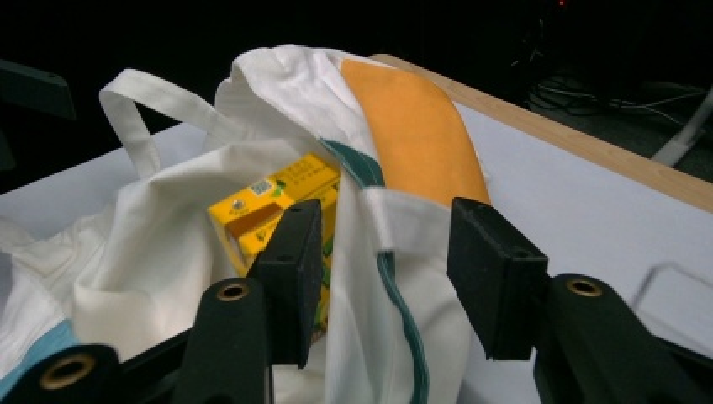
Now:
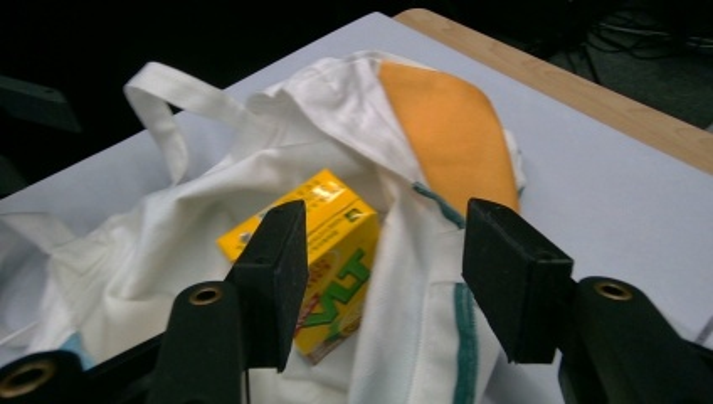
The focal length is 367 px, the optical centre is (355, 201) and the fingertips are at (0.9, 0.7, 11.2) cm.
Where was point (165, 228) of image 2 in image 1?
[139, 212]
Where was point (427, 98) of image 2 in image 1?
[388, 92]
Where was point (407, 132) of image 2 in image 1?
[370, 120]
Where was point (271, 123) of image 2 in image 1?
[241, 125]
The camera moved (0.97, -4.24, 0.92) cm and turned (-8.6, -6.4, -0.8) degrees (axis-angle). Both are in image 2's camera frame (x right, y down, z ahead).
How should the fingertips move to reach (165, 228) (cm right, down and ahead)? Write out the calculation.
Same point in image 1: (139, 212)
Lens distortion: small
Without the rotation = (139, 212) rotated by (8.6, 6.4, 0.8) degrees = (190, 155)
Shift in y = 155 − 228 = -73 px
Pixels from centre = 155 − 201 = -46 px
Depth = (focal length × move down − pixels from centre × move ahead) / shift = (367 × (-4.24) − (-46) × 0.92) / (-73) = (-1556.08 − (-42.32)) / (-73) = -1513.76 / (-73) = 20.7 cm
Right of the camera = (x − centre x) × depth / focal length = (165 − 355) × 20.7 / 367 = -10.7 cm
Down from the camera = (y − centre y) × depth / focal length = (228 − 201) × 20.7 / 367 = 1.5 cm
From the fingertips = (right, down, depth) − fingertips = (-10.7, 1.5, 20.7) − (0.9, 0.7, 11.2) = (-11.6, 0.8, 9.5) cm
If I closed now, would that point be between the fingertips? no
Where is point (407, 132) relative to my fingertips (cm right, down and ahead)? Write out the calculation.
Same point in image 1: (370, 120)
Lens distortion: small
Without the rotation = (370, 120) rotated by (8.6, 6.4, 0.8) degrees = (415, 59)
Shift in y = 59 − 132 = -73 px
Pixels from centre = 59 − 201 = -142 px
Depth = (focal length × move down − pixels from centre × move ahead) / shift = (367 × (-4.24) − (-142) × 0.92) / (-73) = (-1556.08 − (-130.64)) / (-73) = -1425.44 / (-73) = 19.5 cm
Right of the camera = (x − centre x) × depth / focal length = (407 − 355) × 19.5 / 367 = 2.8 cm
Down from the camera = (y − centre y) × depth / focal length = (132 − 201) × 19.5 / 367 = -3.7 cm
From the fingertips = (right, down, depth) − fingertips = (2.8, -3.7, 19.5) − (0.9, 0.7, 11.2) = (1.9, -4.4, 8.3) cm
If I closed now, would that point be between the fingertips? no
